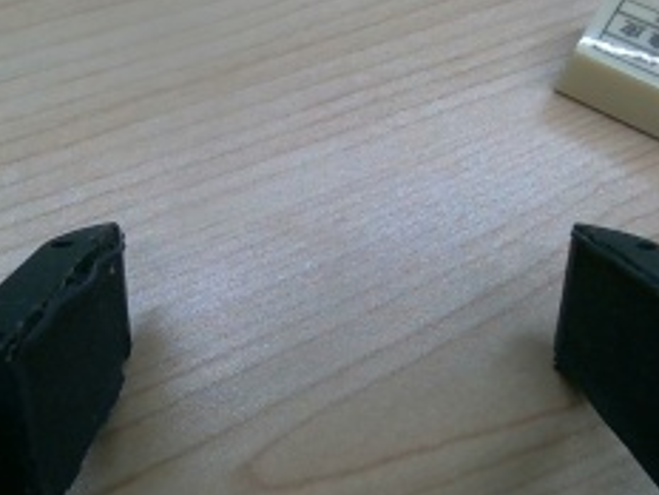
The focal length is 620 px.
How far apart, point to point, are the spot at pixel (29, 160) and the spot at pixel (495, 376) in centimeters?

approximately 9.7cm

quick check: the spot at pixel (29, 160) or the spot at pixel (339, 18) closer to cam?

the spot at pixel (29, 160)

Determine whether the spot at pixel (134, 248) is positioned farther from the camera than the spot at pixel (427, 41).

no

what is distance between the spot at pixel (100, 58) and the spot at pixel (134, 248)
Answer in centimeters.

approximately 4.9cm

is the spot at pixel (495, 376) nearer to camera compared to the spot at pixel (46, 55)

yes

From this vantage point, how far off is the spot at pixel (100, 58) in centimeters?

approximately 13.2cm

